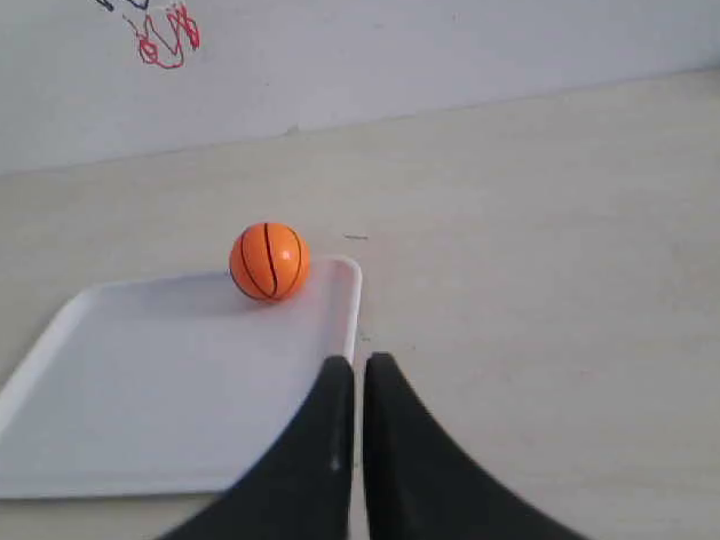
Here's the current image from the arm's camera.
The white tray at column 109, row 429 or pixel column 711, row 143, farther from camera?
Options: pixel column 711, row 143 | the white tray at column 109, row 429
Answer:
pixel column 711, row 143
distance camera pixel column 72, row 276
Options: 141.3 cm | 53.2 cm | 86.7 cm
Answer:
53.2 cm
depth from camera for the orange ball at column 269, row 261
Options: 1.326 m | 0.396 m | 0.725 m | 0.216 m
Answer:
0.396 m
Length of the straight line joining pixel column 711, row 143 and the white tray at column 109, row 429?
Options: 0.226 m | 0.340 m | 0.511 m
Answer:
0.511 m
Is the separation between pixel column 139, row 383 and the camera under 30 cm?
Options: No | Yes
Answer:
No
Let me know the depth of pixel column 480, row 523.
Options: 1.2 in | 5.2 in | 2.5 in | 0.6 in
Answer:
2.5 in
